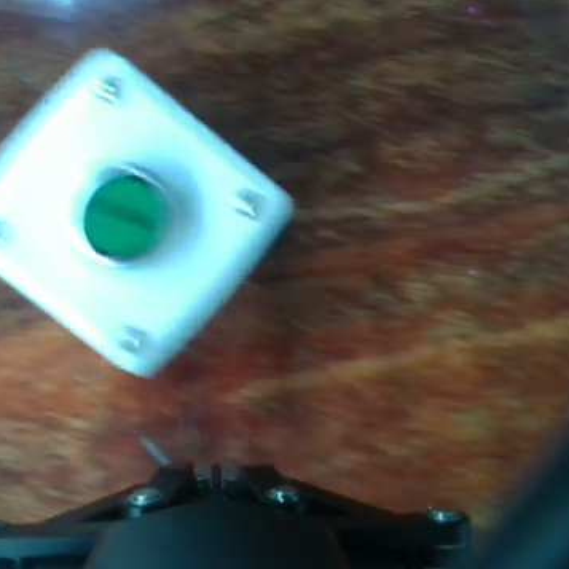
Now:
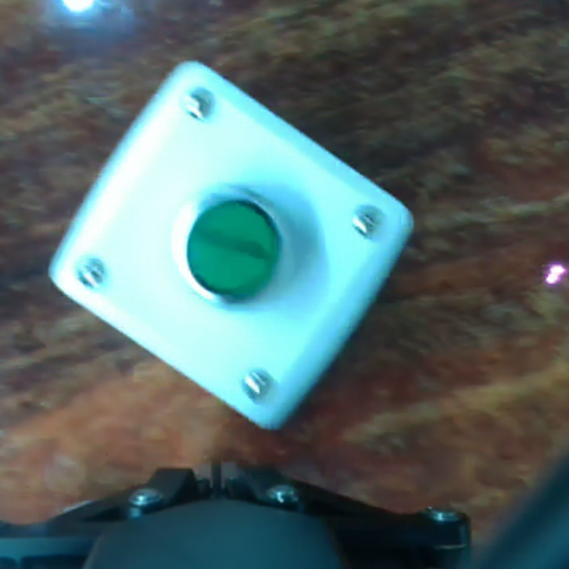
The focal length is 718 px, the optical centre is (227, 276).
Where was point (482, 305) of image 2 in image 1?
[360, 289]
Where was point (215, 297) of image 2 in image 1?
[102, 258]
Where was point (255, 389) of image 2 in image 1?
[134, 344]
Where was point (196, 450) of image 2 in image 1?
[91, 408]
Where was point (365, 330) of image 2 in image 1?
[255, 307]
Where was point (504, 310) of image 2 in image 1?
[379, 295]
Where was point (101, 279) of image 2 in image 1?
out of view
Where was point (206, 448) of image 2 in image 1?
[100, 407]
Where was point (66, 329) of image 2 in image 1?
out of view
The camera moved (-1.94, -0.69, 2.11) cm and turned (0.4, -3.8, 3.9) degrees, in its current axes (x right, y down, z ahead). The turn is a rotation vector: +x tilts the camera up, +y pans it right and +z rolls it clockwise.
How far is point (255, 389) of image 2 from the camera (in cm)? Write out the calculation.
In image 1: (134, 344)
Lens distortion: small
With the camera's turn undone = (134, 344) rotated by (-0.4, 3.8, -3.9) degrees = (187, 353)
Parallax in x = 187 - 255 = -68 px
Pixels from centre = 187 - 227 = -40 px
Depth = (focal length · move right - pixels from centre · move ahead) / parallax = (718 · (-1.94) - (-40) · 2.11) / (-68) = (-1392.92 - (-84.4)) / (-68) = -1308.52 / (-68) = 19.2 cm
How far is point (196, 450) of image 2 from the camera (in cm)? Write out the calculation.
In image 1: (91, 408)
Lens distortion: small
With the camera's turn undone = (91, 408) rotated by (-0.4, 3.8, -3.9) degrees = (149, 419)
Parallax in x = 149 - 196 = -47 px
Pixels from centre = 149 - 227 = -78 px
Depth = (focal length · move right - pixels from centre · move ahead) / parallax = (718 · (-1.94) - (-78) · 2.11) / (-47) = (-1392.92 - (-164.58)) / (-47) = -1228.34 / (-47) = 26.1 cm
